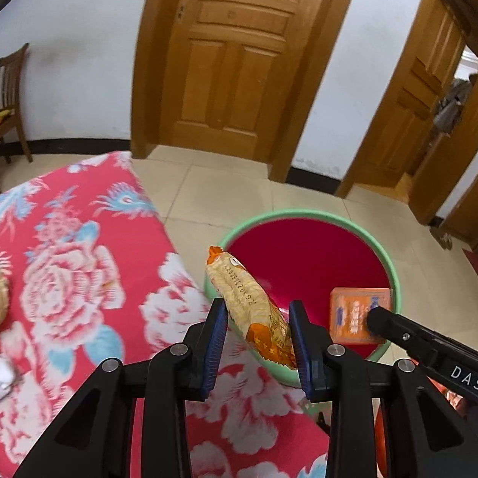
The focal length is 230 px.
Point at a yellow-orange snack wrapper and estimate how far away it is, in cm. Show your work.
Position in the image: (258, 317)
Edges: (233, 320), (269, 297)
Span in the image = √((269 - 233)² + (320 - 297)²) = 43 px
Physical span ≈ 2.1 cm
Depth = focal length · physical span / span in the image = 230 · 2.1 / 43 = 11.2 cm
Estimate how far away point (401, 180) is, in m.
2.12
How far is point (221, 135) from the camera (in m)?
1.37
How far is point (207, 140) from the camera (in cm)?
139.7
